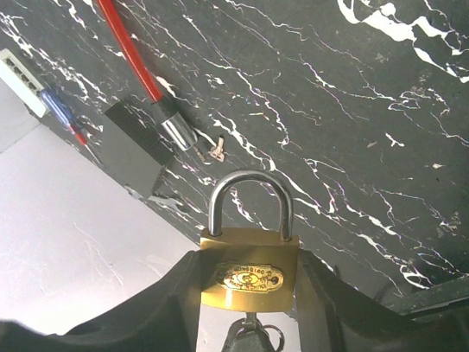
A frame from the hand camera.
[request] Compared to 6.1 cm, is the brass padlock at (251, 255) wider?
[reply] No
